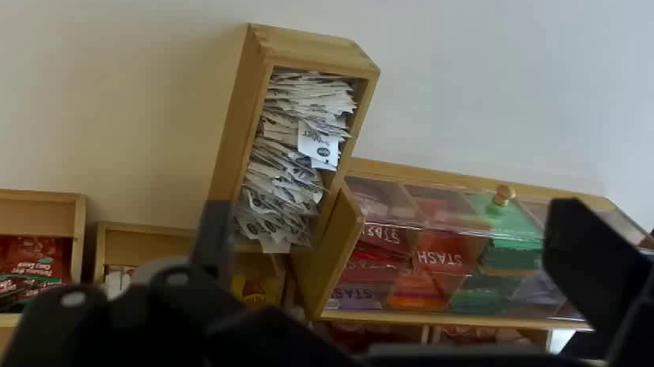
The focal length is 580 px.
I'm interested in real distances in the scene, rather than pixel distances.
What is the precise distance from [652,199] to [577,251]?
2.107 ft

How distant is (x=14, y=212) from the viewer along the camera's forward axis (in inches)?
17.42

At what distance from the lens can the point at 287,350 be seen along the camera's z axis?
89 mm

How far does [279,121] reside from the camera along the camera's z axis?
0.424 m

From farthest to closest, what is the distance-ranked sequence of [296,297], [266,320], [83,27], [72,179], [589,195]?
1. [589,195]
2. [296,297]
3. [72,179]
4. [83,27]
5. [266,320]

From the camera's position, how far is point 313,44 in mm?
434

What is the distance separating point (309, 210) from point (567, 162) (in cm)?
30.6

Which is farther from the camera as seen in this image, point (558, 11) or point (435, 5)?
point (558, 11)

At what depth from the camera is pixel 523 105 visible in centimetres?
56.6

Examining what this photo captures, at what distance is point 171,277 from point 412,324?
0.475 meters

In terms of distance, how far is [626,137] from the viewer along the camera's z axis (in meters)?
0.632

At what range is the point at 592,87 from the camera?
22.70 inches

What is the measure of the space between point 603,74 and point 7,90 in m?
0.523

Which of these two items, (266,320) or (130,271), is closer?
(266,320)

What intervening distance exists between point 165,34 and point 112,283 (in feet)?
0.654

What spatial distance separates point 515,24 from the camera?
50.5 cm

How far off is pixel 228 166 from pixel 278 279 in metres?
0.133

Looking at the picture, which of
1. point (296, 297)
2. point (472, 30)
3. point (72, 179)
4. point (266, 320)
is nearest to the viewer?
point (266, 320)

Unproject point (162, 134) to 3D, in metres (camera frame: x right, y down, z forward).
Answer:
(-0.135, -0.040, 0.468)

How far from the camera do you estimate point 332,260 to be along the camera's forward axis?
49.5 cm

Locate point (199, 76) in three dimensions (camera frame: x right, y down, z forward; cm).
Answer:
(-10.1, -8.4, 44.8)

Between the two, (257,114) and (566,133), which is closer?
(257,114)

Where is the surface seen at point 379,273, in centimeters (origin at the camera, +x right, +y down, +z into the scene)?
(4.5, 8.0, 52.9)
